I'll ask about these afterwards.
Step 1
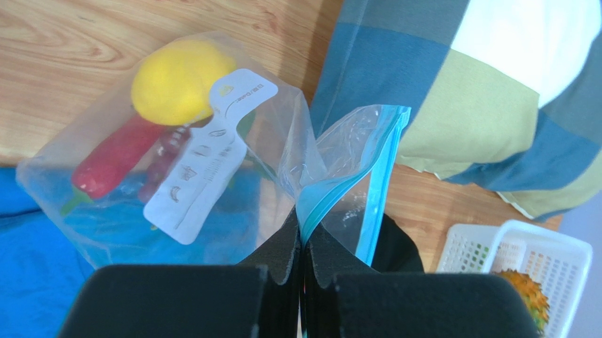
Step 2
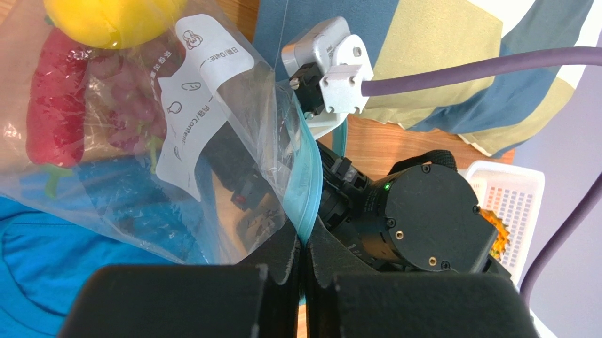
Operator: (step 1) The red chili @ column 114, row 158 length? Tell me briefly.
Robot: It measures roughly 10.9 cm.
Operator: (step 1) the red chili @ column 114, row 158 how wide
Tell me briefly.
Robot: Around 3.5 cm, I'd say.
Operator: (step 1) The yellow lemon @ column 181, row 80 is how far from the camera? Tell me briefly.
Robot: The yellow lemon @ column 181, row 80 sits about 25.4 cm away.
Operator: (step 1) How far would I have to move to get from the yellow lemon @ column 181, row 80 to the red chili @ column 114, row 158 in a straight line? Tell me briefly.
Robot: Best guess: 9.0 cm.
